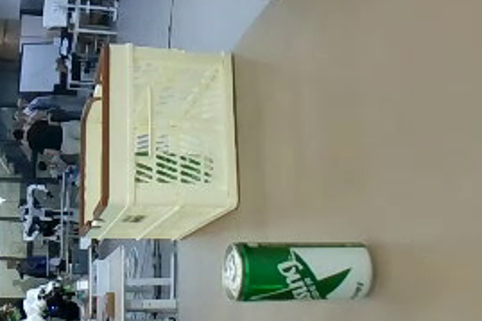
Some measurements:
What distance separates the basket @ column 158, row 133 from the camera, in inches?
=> around 37.4 inches
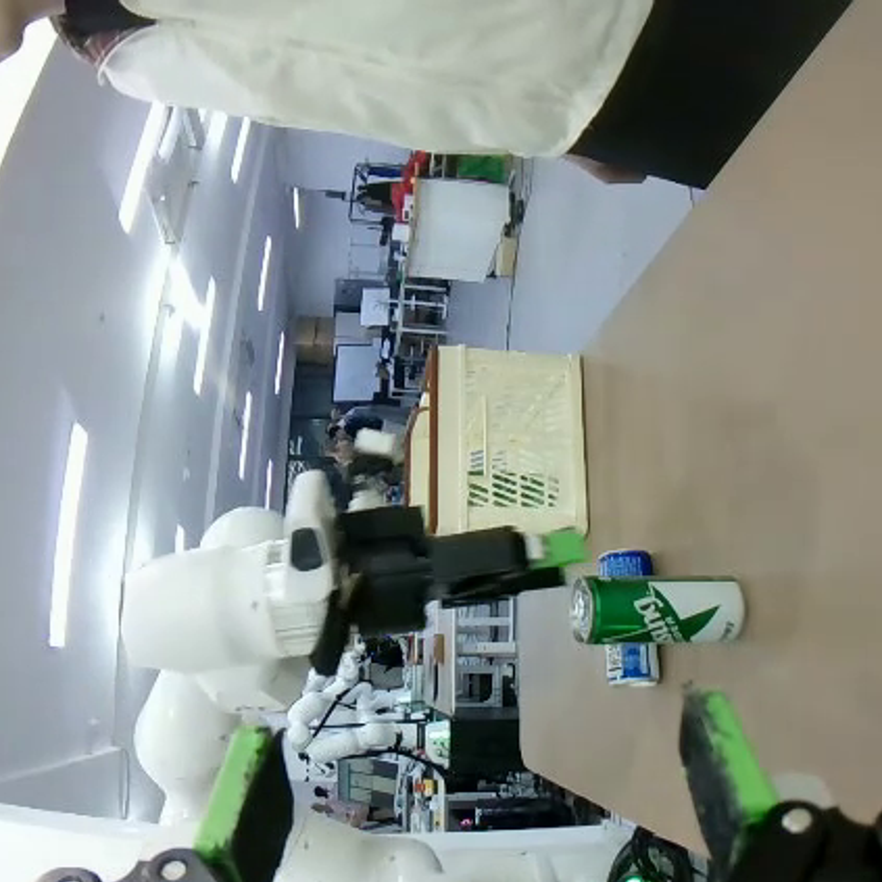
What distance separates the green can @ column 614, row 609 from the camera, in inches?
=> around 21.9 inches
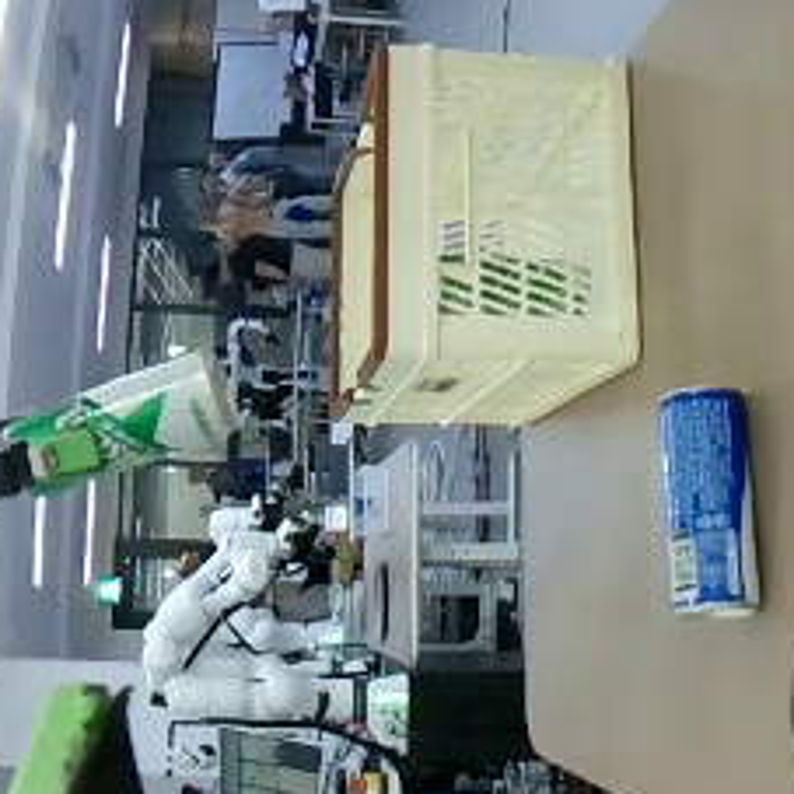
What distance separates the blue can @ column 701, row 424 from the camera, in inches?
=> around 29.1 inches
